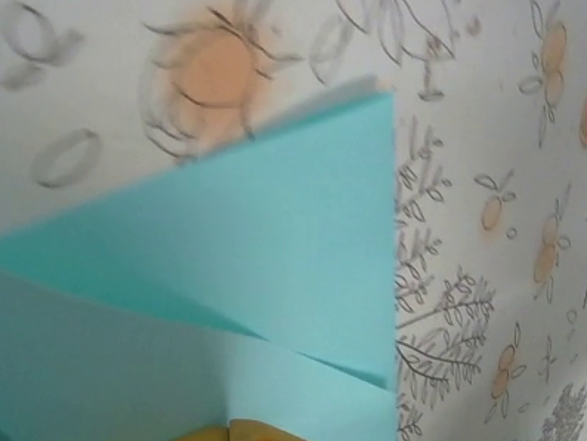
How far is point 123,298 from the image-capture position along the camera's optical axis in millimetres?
73

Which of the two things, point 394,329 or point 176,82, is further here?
point 394,329

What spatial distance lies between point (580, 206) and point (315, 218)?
12.2cm

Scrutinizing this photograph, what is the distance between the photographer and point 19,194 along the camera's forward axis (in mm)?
60

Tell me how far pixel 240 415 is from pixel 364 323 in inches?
1.29

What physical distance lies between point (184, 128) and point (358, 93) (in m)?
0.036

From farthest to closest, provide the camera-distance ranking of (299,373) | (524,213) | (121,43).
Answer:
1. (524,213)
2. (299,373)
3. (121,43)

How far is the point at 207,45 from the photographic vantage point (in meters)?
0.075

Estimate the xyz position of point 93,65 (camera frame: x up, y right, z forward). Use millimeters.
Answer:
(17, -22, 64)

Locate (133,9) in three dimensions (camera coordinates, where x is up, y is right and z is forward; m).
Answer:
(0.024, -0.018, 0.066)

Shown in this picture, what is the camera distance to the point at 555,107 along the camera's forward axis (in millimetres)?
158

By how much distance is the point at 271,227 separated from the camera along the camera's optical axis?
91mm

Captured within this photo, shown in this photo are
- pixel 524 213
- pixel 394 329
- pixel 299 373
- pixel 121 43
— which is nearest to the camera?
pixel 121 43

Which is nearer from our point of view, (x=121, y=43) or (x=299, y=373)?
(x=121, y=43)

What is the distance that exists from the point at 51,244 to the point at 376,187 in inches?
2.45

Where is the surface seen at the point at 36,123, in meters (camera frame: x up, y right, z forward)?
(0.011, -0.028, 0.060)

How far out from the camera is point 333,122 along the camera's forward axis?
0.096 metres

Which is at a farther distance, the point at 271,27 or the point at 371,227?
the point at 371,227

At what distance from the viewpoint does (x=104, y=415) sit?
0.246 feet

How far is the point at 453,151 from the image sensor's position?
125 millimetres

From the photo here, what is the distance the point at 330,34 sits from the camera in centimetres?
9.1
